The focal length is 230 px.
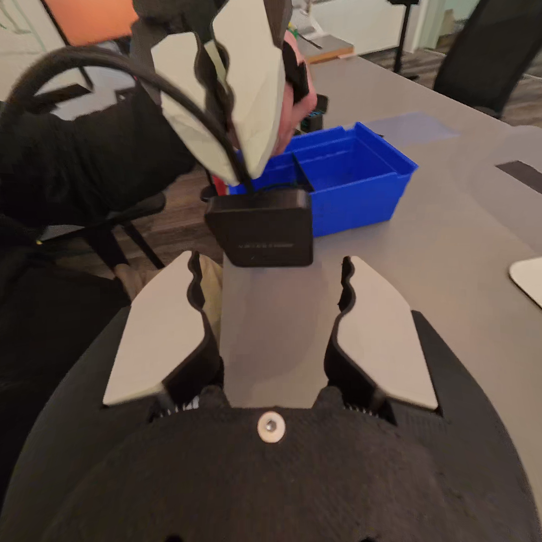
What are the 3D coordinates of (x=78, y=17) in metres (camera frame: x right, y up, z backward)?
(-2.033, 2.674, -2.403)

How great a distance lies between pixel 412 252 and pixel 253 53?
0.36 m

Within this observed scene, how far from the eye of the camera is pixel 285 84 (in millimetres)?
130

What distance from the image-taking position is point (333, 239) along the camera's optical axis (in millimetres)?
409

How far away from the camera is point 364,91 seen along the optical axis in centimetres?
91.5

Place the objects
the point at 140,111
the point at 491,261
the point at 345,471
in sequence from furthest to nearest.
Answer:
the point at 491,261 > the point at 140,111 > the point at 345,471

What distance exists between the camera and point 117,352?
0.07 m

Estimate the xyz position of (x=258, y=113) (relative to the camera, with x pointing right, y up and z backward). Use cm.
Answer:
(-0.6, 6.9, -10.0)

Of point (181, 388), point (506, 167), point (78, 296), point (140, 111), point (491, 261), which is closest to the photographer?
point (181, 388)

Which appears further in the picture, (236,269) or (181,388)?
(236,269)

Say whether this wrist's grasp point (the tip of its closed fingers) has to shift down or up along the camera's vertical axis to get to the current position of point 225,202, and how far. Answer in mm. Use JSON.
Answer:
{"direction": "up", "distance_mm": 27}

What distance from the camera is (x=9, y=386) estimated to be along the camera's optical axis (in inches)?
7.22

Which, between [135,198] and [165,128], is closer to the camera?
[165,128]

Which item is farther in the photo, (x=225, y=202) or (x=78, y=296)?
(x=78, y=296)

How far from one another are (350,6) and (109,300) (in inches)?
213.03

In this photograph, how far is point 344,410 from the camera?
0.05 meters

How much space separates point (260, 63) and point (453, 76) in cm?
144.0

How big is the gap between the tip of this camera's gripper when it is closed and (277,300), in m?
0.21

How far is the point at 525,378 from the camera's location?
0.24 meters

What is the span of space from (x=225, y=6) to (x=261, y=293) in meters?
0.30

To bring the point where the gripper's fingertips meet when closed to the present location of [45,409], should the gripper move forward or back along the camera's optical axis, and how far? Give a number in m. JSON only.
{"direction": "back", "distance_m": 0.088}

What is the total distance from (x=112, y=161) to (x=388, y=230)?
430 millimetres

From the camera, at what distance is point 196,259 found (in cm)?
11.7

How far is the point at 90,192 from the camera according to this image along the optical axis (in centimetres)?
31.8

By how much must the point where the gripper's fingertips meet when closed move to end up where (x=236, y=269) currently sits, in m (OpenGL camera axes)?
(-0.060, -0.007, -0.256)

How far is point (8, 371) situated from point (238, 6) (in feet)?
0.99

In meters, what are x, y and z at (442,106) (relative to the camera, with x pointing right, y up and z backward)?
(0.530, 0.509, -0.705)
